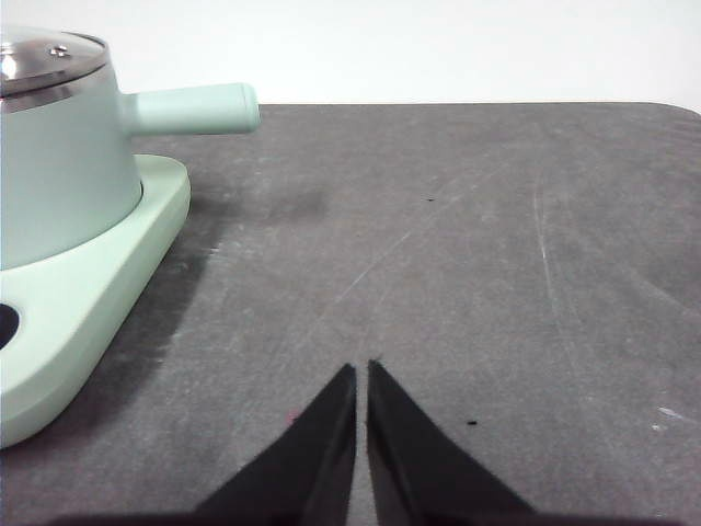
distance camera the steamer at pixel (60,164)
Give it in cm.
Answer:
26.1
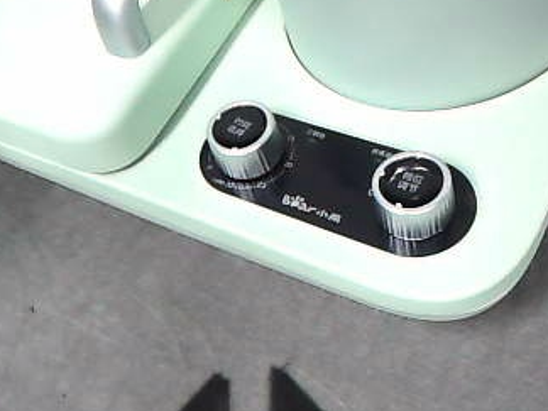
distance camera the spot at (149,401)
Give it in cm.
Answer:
37.0
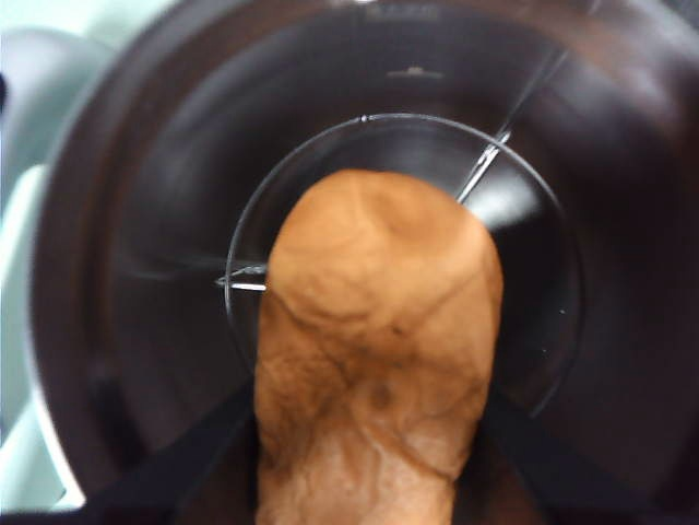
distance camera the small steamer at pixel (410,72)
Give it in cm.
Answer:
15.0
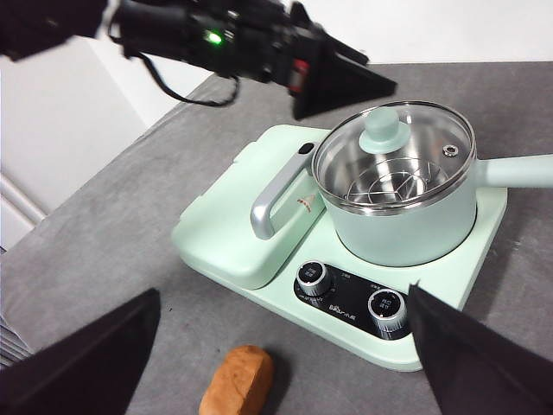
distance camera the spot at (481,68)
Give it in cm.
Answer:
68.1
